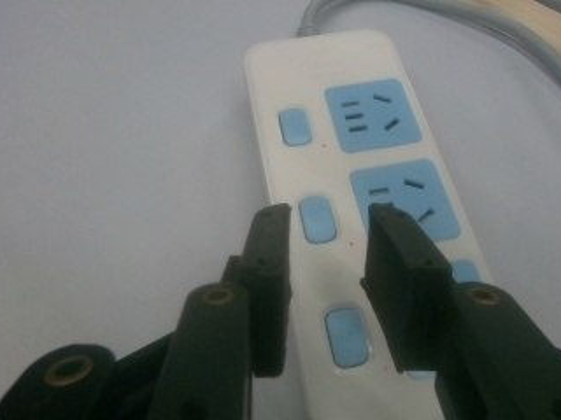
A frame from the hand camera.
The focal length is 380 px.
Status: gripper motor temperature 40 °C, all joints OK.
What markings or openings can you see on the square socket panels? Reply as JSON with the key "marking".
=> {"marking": "dark narrow slots, some of them angled"}
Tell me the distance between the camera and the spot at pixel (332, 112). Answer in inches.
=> 6.3in
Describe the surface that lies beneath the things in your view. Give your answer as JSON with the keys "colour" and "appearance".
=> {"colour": "pale grey", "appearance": "plain and smooth"}
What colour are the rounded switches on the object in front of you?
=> The switches are light blue.
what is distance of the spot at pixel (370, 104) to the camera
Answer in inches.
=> 6.3in
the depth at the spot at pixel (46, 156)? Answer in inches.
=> 7.4in
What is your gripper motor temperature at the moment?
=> 40 °C
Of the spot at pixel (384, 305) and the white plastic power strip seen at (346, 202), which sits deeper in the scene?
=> The white plastic power strip seen at (346, 202)
